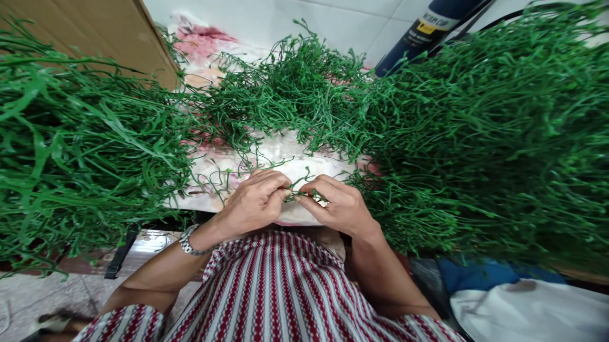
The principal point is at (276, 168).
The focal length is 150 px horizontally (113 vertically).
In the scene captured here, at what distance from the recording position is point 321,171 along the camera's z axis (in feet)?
1.033

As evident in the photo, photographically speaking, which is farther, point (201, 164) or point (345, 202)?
point (201, 164)

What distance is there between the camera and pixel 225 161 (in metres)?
0.297

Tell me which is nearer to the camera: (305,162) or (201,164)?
(201,164)

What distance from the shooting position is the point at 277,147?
31.8cm

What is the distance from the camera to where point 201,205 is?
0.262 meters

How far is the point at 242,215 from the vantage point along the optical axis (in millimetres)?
160

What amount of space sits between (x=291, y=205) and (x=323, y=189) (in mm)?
108

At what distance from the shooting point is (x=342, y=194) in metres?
0.176

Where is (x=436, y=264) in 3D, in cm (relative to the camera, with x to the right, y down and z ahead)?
(70.2, 55.9, 65.8)

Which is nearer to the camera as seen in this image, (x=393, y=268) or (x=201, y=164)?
(x=393, y=268)

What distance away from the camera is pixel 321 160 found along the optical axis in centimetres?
32.2

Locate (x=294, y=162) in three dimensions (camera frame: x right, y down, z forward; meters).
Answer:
(0.038, -0.016, 0.317)

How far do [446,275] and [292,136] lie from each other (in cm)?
99.5

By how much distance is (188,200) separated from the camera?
260 millimetres

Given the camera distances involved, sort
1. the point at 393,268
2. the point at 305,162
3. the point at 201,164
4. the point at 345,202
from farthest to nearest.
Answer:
the point at 305,162 > the point at 201,164 > the point at 393,268 > the point at 345,202

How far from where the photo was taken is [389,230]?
0.861 ft

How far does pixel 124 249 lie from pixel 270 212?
601 millimetres

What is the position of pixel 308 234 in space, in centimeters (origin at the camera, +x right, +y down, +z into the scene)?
(8.9, 24.5, 42.0)

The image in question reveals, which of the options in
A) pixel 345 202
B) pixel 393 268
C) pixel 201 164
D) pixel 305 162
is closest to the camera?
pixel 345 202

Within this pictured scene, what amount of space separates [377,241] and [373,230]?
0.069 ft

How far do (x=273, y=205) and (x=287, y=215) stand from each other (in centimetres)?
11.5

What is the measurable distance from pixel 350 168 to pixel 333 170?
0.036 metres
